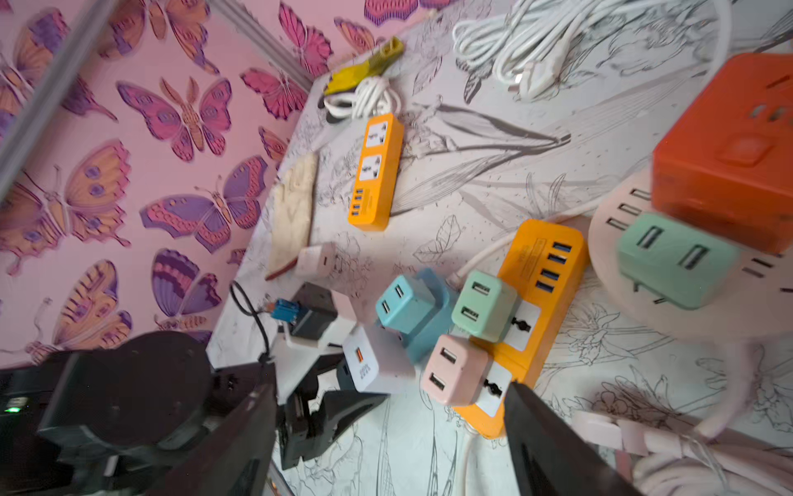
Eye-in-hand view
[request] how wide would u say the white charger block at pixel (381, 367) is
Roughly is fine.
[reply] 5 centimetres
